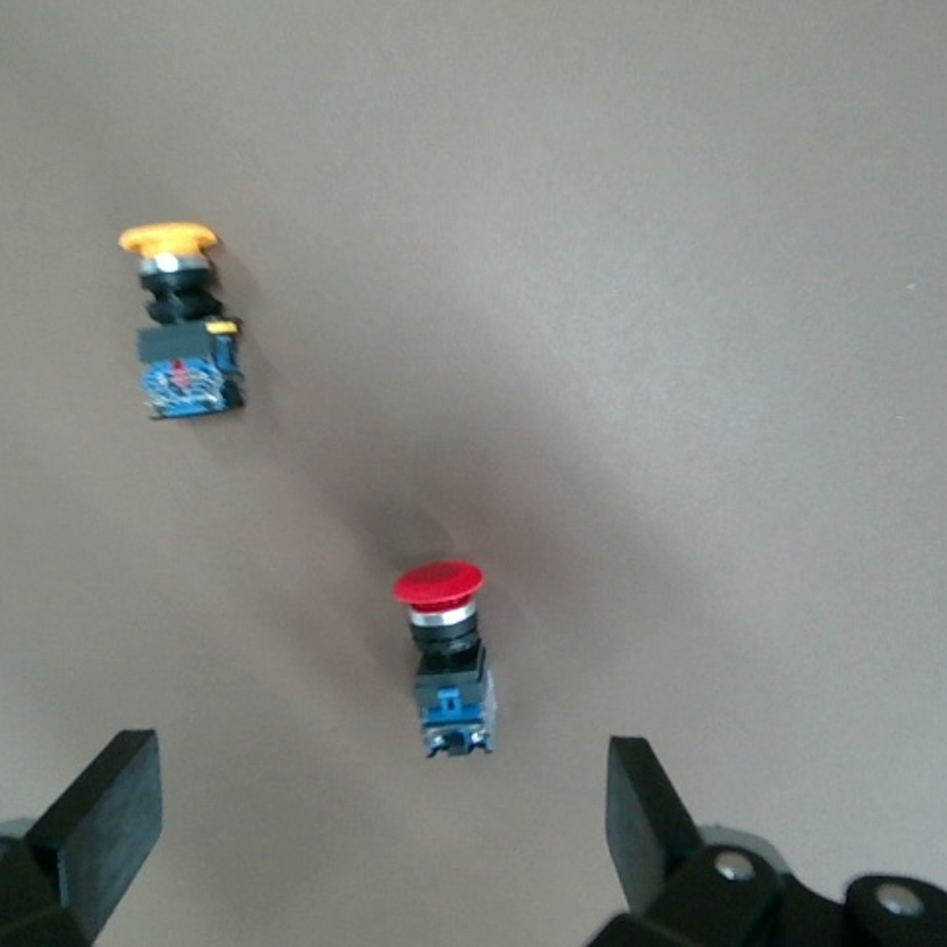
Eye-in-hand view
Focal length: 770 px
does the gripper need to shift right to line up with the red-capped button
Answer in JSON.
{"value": true}
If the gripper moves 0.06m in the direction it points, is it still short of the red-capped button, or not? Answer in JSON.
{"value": true}
